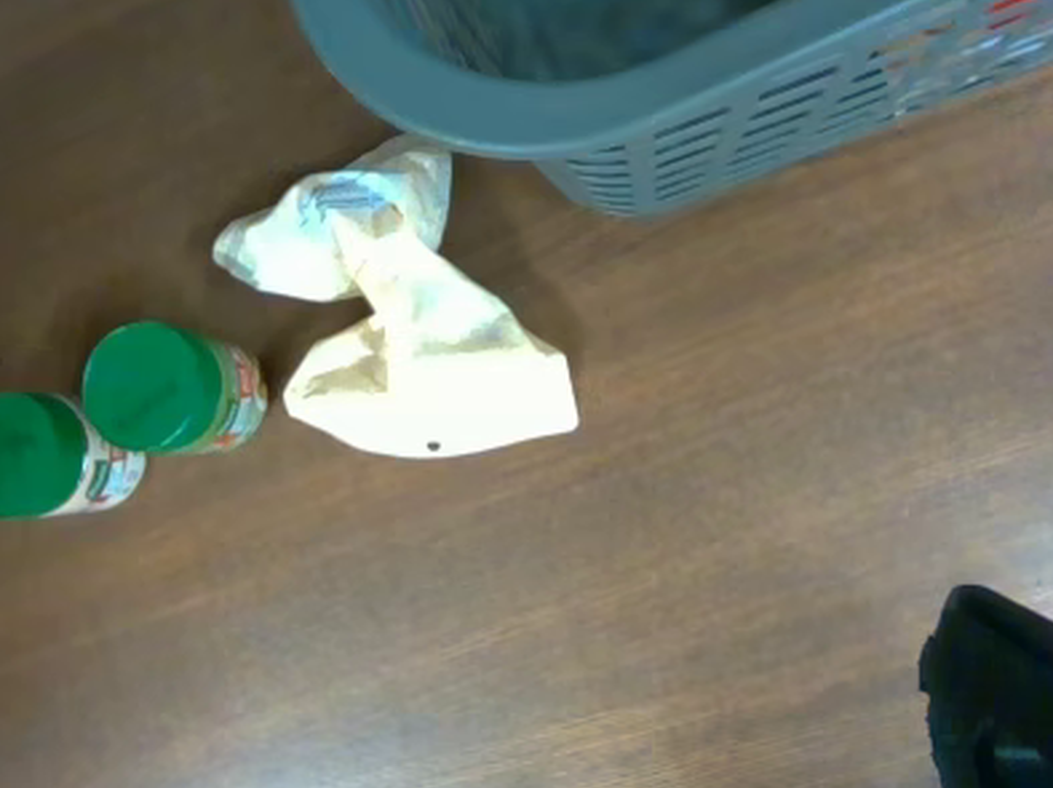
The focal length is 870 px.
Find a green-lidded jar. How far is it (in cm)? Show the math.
Location: (175, 394)
Endpoints: (87, 366), (259, 423)
Size in pixels = √((259 - 87)² + (423 - 366)²) = 181 px
Physical size ≈ 9.6 cm
Depth = focal length × physical size / size in pixels = 870 × 9.6 / 181 = 46.1 cm
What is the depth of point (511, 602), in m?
0.466
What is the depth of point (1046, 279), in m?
0.429
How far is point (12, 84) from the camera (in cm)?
57.8
